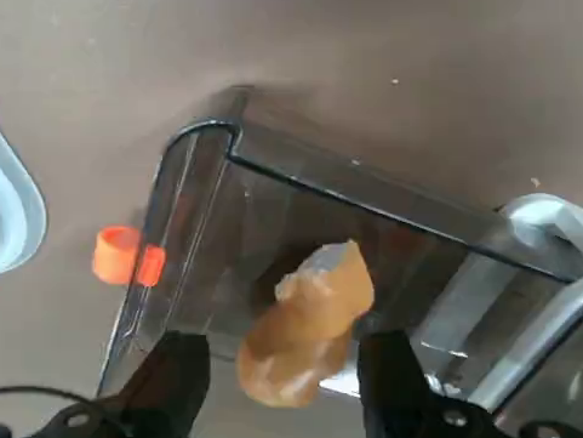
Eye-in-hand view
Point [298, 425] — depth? The camera is 24.8 centimetres from point [298, 425].
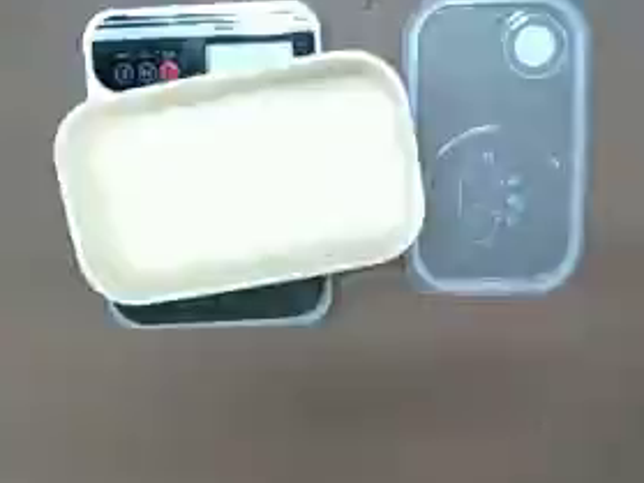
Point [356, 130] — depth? The camera is 52.5 centimetres from point [356, 130].
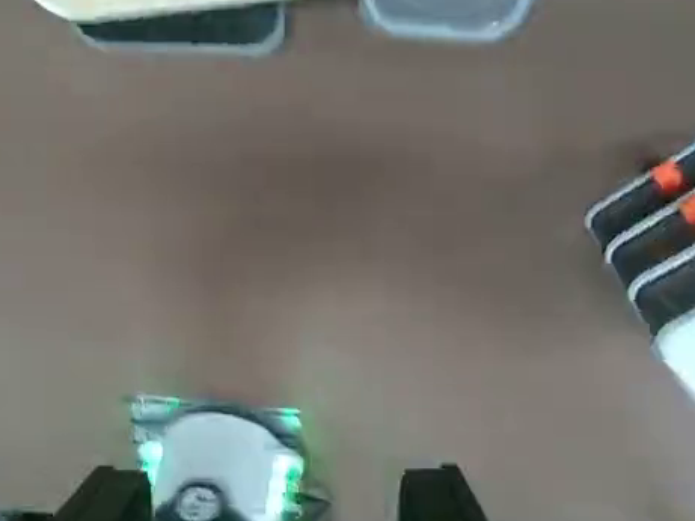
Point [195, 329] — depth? The camera is 57.2 centimetres from point [195, 329].
